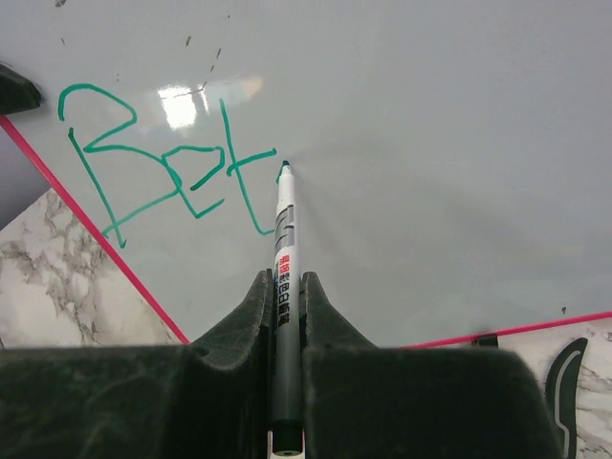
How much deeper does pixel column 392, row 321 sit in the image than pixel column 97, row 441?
about 24.2 centimeters
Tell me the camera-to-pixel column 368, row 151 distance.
about 19.3 centimeters
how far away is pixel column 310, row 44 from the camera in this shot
about 16.5 centimeters
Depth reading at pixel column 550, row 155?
about 19.2 centimeters
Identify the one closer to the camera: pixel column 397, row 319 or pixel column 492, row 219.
pixel column 492, row 219
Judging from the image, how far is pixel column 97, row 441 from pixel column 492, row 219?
about 22.5 centimeters
